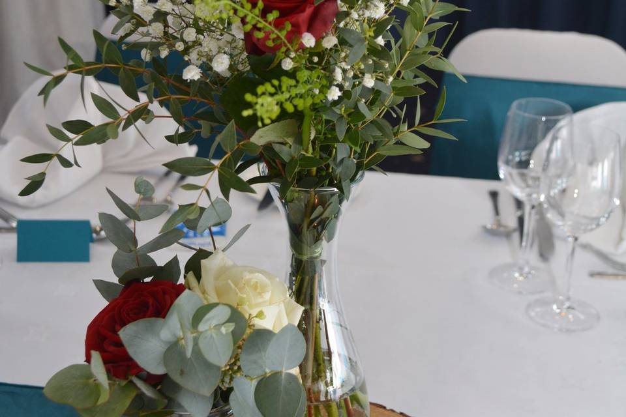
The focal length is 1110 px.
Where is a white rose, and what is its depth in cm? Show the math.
Pixel: (246, 291)
Edges: (189, 273), (300, 316)
Size in pixels = sqrt((300 - 189)^2 + (316 - 273)^2) = 119 px
Real size ≈ 8.5 cm
Depth = focal length * real size / size in pixels = 1110 * 8.5 / 119 = 79.3 cm
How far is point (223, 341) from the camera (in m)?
0.745
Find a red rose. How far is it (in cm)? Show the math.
Pixel: (122, 316)
Edges: (103, 360), (159, 281)
Size in pixels = sqrt((159 - 103)^2 + (360 - 281)^2) = 97 px
Real size ≈ 6.8 cm
Depth = focal length * real size / size in pixels = 1110 * 6.8 / 97 = 77.8 cm
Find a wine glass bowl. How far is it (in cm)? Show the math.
Pixel: (577, 210)
Edges: (559, 329), (589, 126)
Size in pixels = sqrt((589 - 559)^2 + (329 - 126)^2) = 205 px
Real size ≈ 21.1 cm
Depth = focal length * real size / size in pixels = 1110 * 21.1 / 205 = 114.2 cm
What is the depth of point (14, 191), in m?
1.309
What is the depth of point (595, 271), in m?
1.225
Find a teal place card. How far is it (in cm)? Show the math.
Pixel: (53, 240)
Edges: (17, 241), (92, 240)
Size in pixels = sqrt((92 - 17)^2 + (241 - 240)^2) = 75 px
Real size ≈ 7.9 cm
Depth = focal length * real size / size in pixels = 1110 * 7.9 / 75 = 116.9 cm
